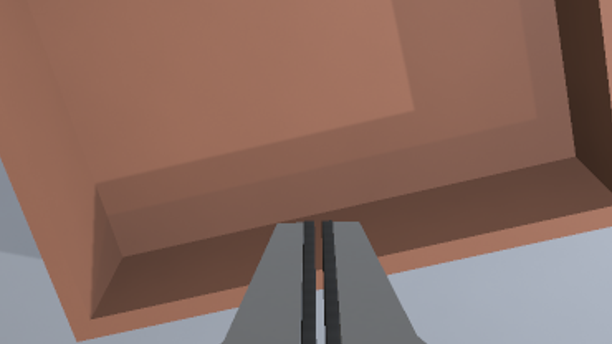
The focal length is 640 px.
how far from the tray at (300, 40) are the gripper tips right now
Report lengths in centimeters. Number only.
12.3

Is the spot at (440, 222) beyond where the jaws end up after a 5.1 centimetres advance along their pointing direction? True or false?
True

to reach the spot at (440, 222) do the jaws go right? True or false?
True

